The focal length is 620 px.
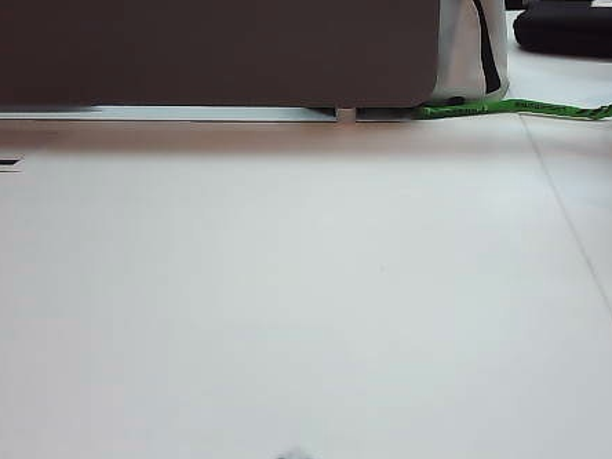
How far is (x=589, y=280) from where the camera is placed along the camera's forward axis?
41.5 centimetres

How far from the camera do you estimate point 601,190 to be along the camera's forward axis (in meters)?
0.536

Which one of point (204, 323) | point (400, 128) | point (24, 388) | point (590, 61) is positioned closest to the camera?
point (24, 388)

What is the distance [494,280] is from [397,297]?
0.070 meters

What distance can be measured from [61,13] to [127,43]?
0.243ft

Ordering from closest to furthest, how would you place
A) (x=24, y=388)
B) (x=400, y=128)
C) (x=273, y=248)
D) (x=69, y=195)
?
(x=24, y=388)
(x=273, y=248)
(x=69, y=195)
(x=400, y=128)

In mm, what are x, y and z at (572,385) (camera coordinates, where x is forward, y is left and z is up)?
(330, -143, -84)

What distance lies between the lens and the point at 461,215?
0.508 meters

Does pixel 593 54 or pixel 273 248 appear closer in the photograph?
pixel 273 248

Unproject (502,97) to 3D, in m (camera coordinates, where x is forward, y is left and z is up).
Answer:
(0.767, -0.246, 0.166)

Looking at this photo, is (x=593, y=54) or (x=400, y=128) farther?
(x=593, y=54)

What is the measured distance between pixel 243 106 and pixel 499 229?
36.1 cm

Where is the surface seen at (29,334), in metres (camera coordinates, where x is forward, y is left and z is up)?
(0.402, 0.169, -0.064)

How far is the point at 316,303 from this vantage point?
0.411 m

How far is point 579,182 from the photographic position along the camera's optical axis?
0.553 meters

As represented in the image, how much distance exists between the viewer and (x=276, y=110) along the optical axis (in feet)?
2.562

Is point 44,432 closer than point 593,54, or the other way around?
point 44,432

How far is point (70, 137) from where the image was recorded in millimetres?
724

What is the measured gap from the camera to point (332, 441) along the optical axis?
308 mm

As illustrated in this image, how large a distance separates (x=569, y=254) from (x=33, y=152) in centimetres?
54.6

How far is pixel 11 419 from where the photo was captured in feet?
1.104

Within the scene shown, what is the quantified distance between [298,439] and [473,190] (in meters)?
0.315

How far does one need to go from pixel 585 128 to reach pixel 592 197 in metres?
0.184
